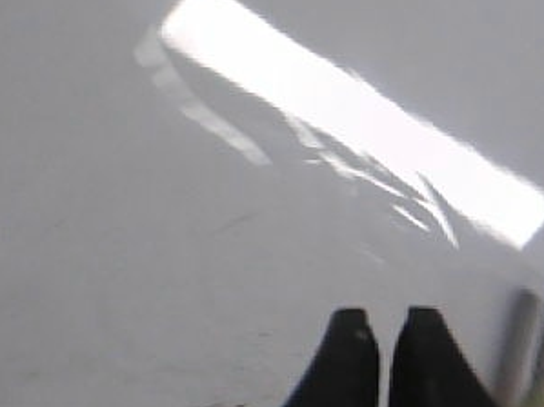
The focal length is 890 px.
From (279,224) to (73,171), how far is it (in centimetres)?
6.9

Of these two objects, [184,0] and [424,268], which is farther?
[424,268]

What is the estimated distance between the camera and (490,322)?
336mm

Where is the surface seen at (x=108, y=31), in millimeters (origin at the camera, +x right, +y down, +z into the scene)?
(-52, -55, 292)

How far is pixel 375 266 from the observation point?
32.1 centimetres

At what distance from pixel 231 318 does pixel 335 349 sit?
195mm

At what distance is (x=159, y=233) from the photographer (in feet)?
0.954

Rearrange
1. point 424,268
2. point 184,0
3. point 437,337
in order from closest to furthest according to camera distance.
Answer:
point 437,337, point 184,0, point 424,268

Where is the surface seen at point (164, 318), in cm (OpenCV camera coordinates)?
(-3.2, 3.5, 28.7)

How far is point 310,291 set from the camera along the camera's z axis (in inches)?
12.18

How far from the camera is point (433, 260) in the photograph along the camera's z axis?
33.1 centimetres

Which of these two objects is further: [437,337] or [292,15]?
[292,15]

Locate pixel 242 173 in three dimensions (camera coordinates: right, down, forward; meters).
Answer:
(-0.010, -0.010, 0.306)

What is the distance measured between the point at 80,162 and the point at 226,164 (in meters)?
0.047

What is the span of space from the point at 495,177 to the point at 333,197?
0.236 ft

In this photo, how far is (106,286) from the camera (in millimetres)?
282

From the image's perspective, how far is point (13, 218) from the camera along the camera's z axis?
0.898ft

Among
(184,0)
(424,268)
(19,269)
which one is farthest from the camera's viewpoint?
(424,268)

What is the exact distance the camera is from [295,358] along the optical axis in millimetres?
304

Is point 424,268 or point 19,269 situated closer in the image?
point 19,269

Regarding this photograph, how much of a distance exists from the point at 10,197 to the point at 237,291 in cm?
7.5

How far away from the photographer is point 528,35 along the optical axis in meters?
0.361

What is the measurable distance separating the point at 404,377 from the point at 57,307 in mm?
190
